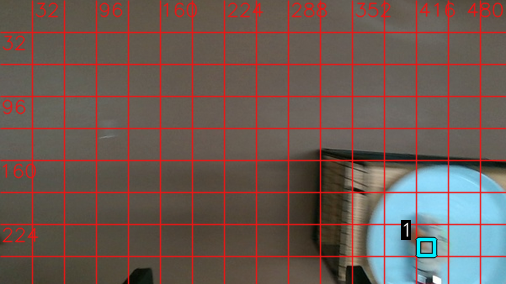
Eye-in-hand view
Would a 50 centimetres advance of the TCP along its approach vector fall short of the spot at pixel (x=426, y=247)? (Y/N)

N

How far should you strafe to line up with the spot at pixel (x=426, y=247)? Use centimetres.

19 centimetres right

